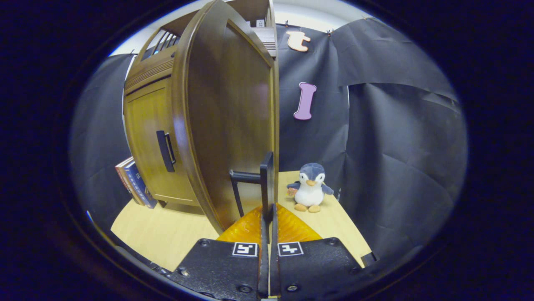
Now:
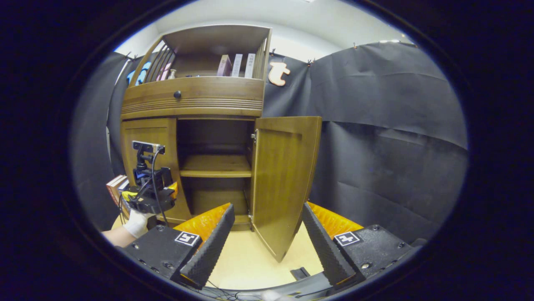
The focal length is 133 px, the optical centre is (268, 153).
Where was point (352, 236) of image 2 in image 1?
on the gripper
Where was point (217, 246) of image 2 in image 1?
on the gripper
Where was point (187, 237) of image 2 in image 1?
on the gripper
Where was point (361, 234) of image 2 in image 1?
on the gripper
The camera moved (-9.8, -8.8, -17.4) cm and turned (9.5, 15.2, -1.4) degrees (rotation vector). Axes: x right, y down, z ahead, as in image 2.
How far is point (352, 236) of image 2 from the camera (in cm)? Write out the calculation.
Match in image 1: it moves with the camera, so can't triangulate
Depth by eye ≈ 6.1 cm
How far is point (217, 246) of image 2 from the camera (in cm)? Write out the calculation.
Match in image 1: it moves with the camera, so can't triangulate
Depth by eye ≈ 7.8 cm
